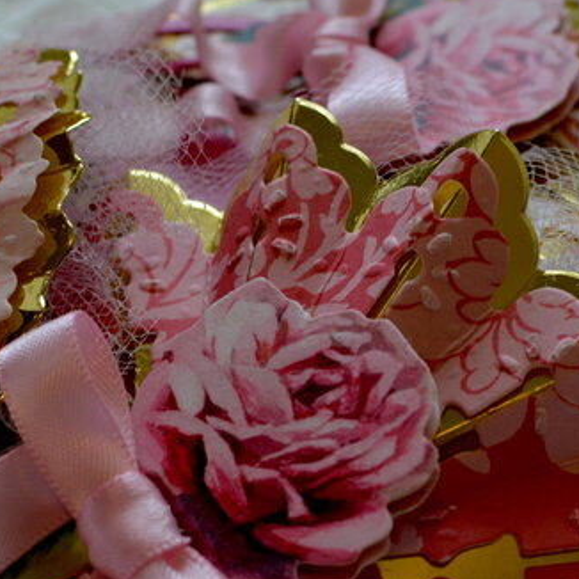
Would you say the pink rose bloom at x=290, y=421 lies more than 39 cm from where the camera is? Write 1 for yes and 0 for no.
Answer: 0
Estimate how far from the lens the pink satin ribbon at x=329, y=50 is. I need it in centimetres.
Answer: around 30.2 cm
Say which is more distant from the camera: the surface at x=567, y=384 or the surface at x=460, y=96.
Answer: the surface at x=460, y=96
